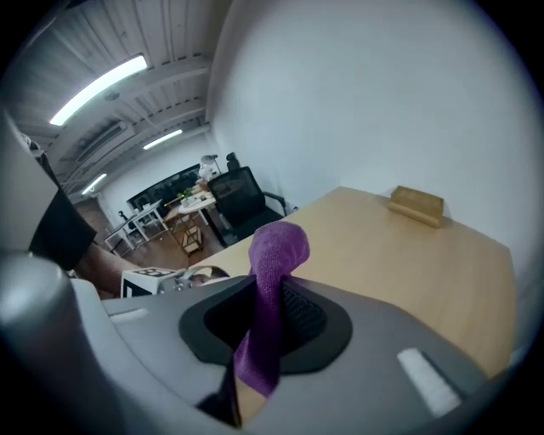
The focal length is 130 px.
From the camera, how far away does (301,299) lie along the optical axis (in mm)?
73

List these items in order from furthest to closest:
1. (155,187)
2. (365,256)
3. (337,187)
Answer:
(155,187), (337,187), (365,256)

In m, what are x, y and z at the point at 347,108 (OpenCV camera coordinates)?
(0.386, -0.535, 0.487)

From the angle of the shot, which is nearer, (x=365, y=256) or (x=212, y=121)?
(x=365, y=256)

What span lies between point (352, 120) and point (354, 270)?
69.1 centimetres

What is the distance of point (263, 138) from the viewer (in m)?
1.315

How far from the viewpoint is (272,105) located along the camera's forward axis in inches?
36.30

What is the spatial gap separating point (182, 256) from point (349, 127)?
107.81 inches

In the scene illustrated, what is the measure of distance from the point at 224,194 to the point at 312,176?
2.722ft

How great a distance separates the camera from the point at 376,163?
0.521 m

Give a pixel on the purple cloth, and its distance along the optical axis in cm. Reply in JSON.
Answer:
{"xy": [269, 296], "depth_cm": 9.4}

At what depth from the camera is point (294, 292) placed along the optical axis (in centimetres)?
7.9

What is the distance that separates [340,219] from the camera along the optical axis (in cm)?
52.0

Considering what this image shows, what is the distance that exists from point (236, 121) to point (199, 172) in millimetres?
969

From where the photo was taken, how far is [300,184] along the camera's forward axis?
1176 mm

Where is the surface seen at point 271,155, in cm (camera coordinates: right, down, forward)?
(0.5, -65.1, 135.7)

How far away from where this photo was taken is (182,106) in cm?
224.6

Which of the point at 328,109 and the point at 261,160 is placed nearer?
the point at 328,109
